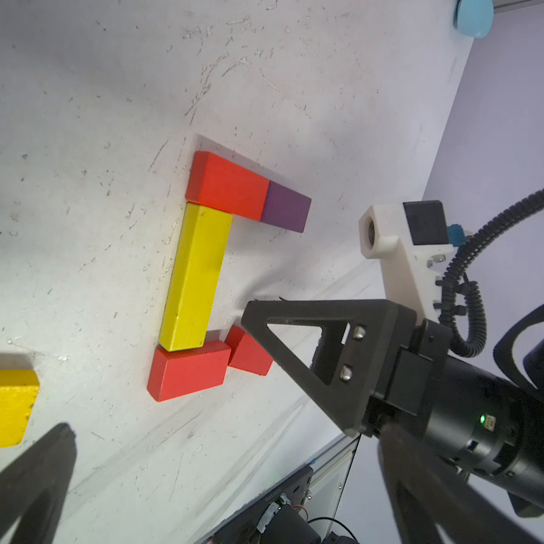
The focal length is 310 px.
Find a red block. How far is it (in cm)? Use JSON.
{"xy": [226, 187], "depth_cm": 19.3}
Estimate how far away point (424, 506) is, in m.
0.076
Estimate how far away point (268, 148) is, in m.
0.230
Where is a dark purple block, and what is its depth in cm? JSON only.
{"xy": [287, 205], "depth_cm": 24.2}
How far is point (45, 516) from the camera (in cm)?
8.2
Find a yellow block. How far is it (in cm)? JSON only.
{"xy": [206, 223], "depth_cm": 18.9}
